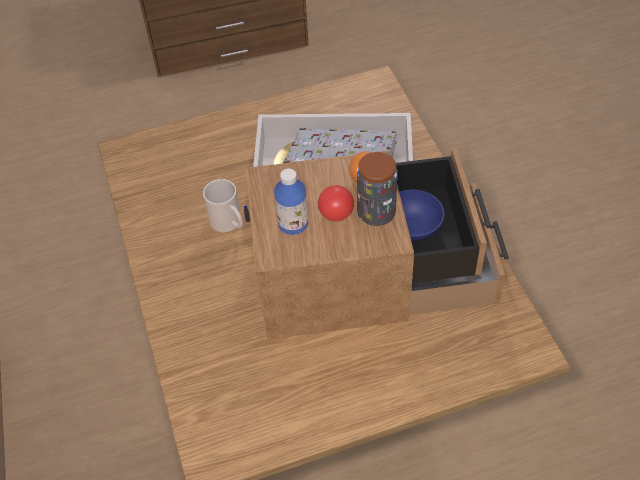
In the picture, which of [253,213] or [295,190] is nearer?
[295,190]

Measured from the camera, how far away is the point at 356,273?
171.3 centimetres

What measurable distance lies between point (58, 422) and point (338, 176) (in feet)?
4.366

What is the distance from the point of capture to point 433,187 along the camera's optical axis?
6.354ft

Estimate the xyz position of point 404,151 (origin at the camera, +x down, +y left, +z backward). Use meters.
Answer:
(-0.222, -0.212, -2.181)

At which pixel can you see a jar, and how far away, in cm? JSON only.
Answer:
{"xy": [376, 188], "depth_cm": 163.1}

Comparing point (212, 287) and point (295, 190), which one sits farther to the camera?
point (212, 287)

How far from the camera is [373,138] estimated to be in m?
2.104

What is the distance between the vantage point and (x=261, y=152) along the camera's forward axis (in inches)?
84.81

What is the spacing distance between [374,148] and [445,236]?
1.082ft

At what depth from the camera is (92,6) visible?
3.854m

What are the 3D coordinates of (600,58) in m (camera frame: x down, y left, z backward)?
(-0.733, -1.132, -3.509)

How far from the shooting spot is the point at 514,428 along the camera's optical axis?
2.536 m

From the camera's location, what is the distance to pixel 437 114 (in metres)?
3.349

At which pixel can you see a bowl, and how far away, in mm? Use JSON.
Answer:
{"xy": [421, 213], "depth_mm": 1883}

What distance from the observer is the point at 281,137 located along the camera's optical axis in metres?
2.228

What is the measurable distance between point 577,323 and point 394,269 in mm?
1243

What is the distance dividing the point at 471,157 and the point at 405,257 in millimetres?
1598

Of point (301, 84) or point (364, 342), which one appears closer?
point (364, 342)
